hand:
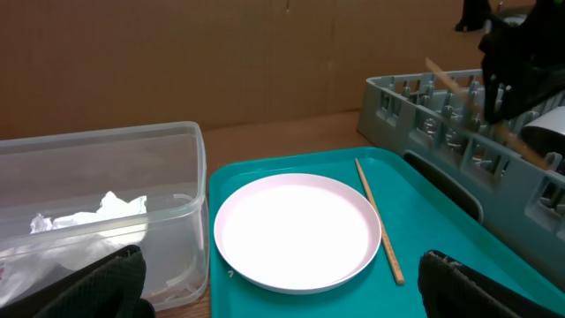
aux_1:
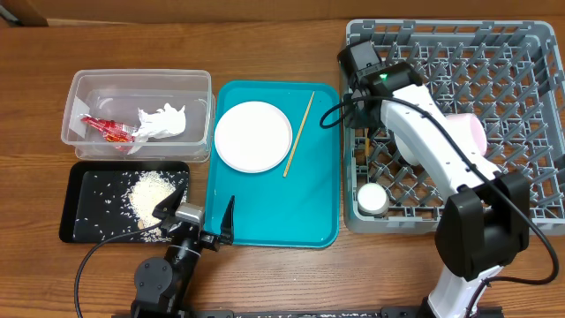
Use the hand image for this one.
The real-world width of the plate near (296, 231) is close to 18.1 centimetres.
